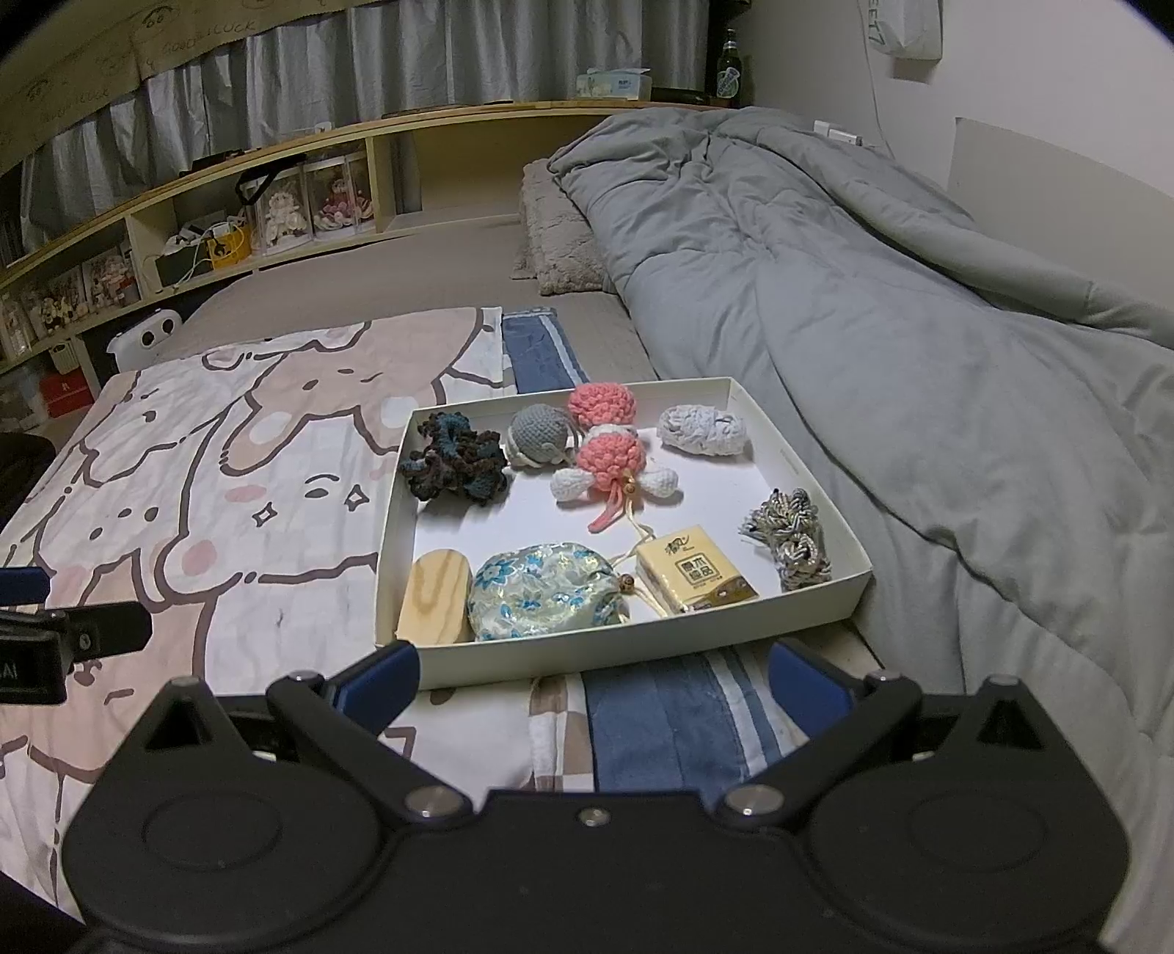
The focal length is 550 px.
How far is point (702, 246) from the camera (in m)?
0.69
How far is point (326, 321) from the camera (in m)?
0.79
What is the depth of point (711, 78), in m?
1.17
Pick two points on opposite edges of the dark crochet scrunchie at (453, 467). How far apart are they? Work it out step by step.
Physical size: about 8.5 cm
Edges: (407, 455), (506, 461)
Apparent size = sqrt((506 - 407)^2 + (461 - 455)^2) = 99 px
